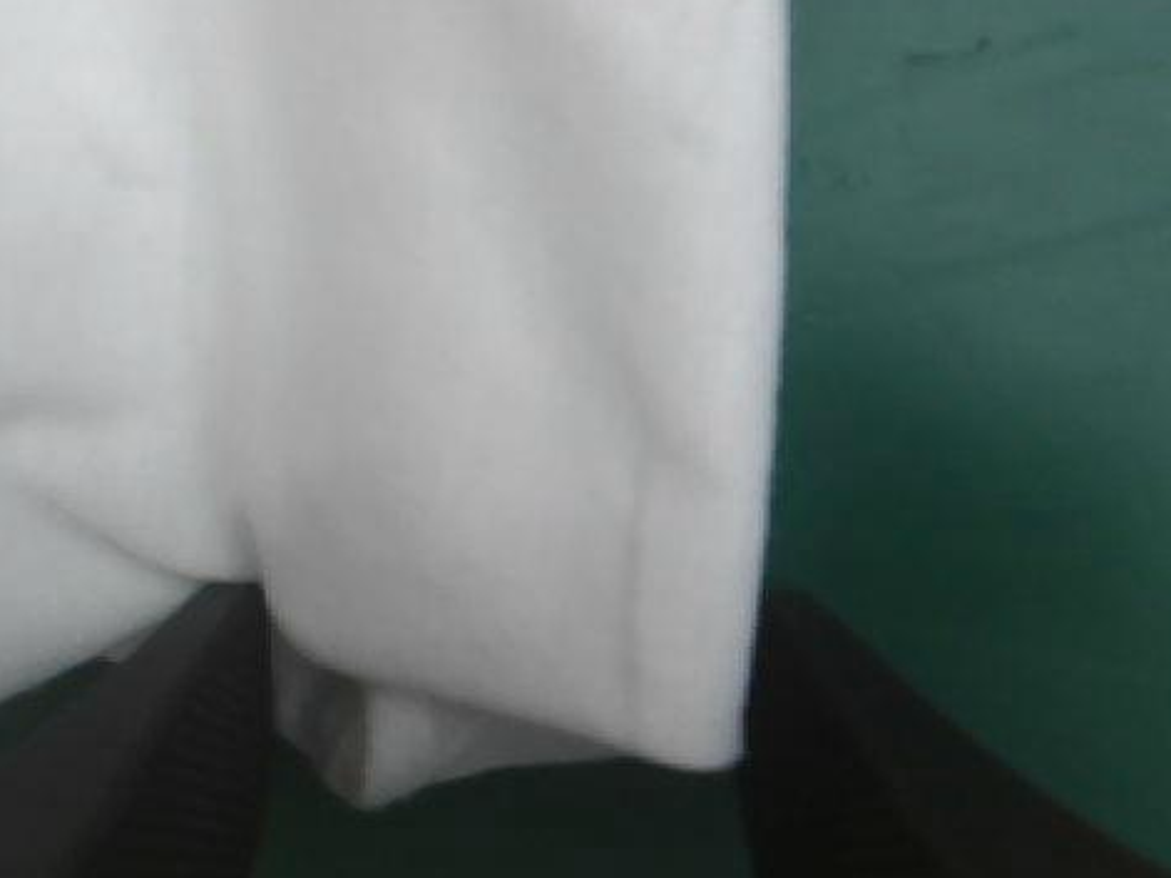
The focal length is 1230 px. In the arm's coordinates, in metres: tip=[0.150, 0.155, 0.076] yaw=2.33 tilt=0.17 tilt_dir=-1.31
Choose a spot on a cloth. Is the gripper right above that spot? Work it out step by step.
Cloth: at (215, 197)
Going straight down, the gripper lands at: (505, 675)
Offset right in the image ≈ -0.027 m
Offset up in the image ≈ 0.047 m
Image right, in the arm's axes = (cos(yaw), sin(yaw)) = (cos(2.33), sin(2.33)) = (-0.688, 0.725)
Image up, in the arm's axes = (-sin(yaw), cos(yaw)) = (-0.725, -0.688)
Move = offset right × image right + offset up × image up = -0.027 × (-0.688, 0.725) + 0.047 × (-0.725, -0.688) = (-0.015, -0.052) m
New position = tip + move = (0.150, 0.155) + (-0.015, -0.052) = (0.135, 0.103) m
Distance to move = √((-0.015)² + (-0.052)²) = 0.054 m
Lined up (within 0.02 m)? 0.054 ≥ 0.02, so no
